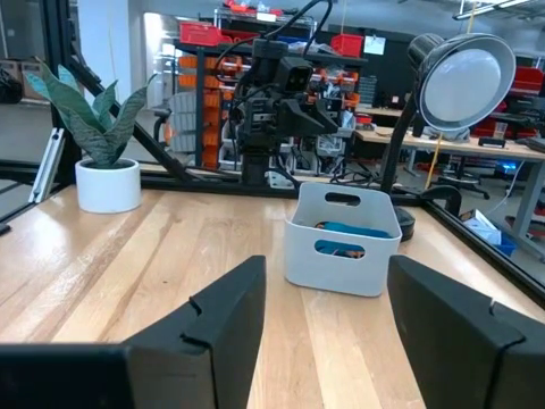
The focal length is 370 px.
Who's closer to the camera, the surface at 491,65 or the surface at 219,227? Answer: the surface at 491,65
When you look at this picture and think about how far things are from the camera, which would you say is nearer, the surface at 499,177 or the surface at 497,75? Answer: the surface at 497,75
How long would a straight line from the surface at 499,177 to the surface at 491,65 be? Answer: 4572 millimetres
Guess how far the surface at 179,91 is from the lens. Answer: 2900 millimetres
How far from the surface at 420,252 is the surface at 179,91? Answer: 2700 millimetres
